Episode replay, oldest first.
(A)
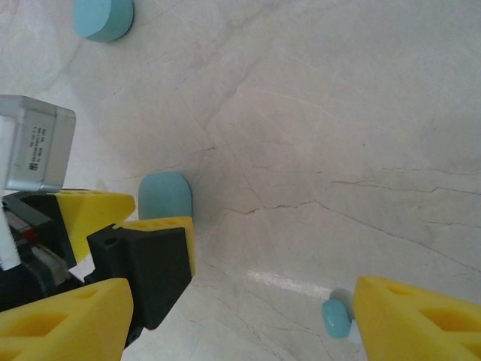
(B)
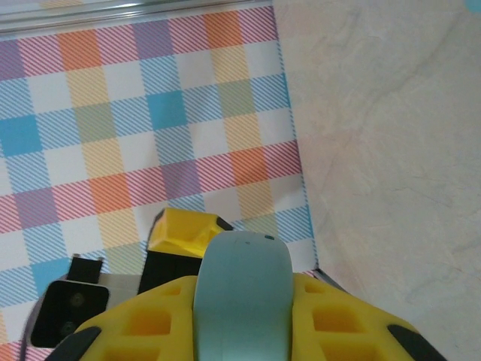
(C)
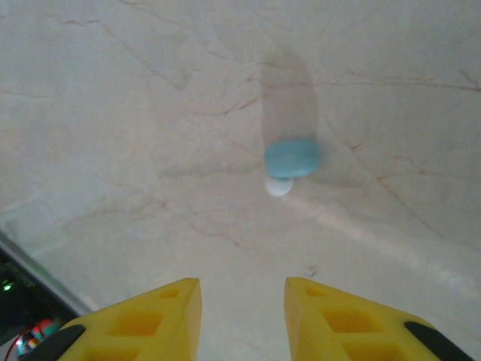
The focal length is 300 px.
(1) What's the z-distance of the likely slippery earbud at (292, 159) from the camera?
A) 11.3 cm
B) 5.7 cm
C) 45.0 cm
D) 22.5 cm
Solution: A) 11.3 cm
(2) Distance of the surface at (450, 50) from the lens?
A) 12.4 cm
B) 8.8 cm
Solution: B) 8.8 cm
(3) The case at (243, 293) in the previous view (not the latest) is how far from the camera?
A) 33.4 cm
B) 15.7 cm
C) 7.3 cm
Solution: C) 7.3 cm
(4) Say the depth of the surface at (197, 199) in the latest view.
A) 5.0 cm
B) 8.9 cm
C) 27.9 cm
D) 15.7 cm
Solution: D) 15.7 cm
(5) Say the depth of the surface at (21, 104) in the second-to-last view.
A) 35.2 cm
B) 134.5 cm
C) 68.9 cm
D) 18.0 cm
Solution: C) 68.9 cm
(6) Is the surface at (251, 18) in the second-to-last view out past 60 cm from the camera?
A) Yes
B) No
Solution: A) Yes
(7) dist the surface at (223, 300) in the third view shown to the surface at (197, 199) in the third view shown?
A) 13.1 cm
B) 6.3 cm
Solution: B) 6.3 cm
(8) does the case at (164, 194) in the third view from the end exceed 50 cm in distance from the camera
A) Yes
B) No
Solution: B) No
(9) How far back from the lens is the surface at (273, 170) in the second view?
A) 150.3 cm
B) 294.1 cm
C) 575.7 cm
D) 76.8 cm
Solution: D) 76.8 cm
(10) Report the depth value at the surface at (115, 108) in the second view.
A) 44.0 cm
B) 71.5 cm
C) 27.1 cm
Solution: B) 71.5 cm
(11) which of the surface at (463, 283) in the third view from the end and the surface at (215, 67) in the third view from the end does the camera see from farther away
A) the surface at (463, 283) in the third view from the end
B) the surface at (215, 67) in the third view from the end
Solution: B) the surface at (215, 67) in the third view from the end
